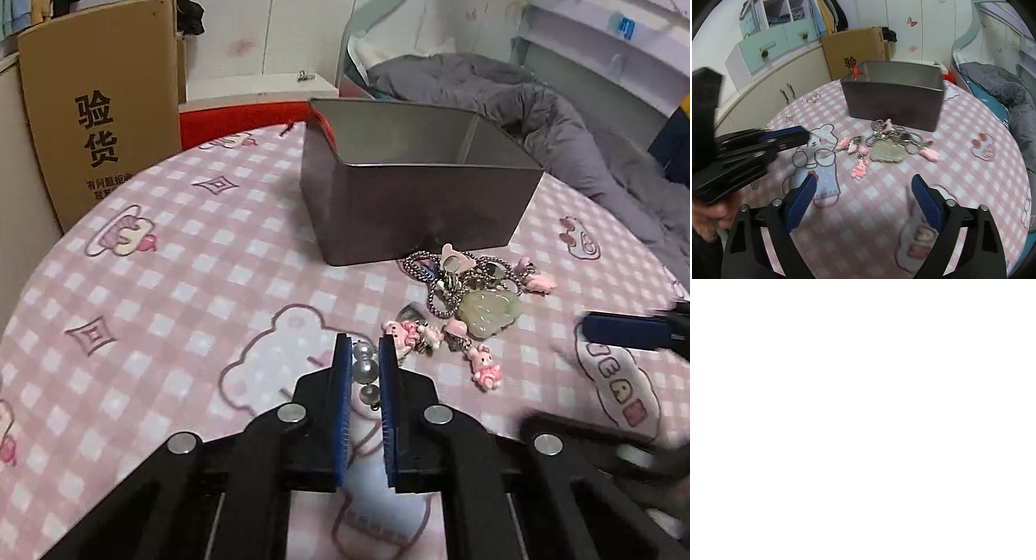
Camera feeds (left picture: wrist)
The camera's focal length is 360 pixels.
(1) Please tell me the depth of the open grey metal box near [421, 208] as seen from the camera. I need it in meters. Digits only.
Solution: 0.193
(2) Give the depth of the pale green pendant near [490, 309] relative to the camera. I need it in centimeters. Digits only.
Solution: 19.3
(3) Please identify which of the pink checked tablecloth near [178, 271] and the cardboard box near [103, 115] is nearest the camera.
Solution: pink checked tablecloth
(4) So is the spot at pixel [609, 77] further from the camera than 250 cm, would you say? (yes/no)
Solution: no
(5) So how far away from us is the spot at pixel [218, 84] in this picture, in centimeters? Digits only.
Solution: 128.8
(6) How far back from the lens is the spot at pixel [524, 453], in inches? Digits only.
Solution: 2.7
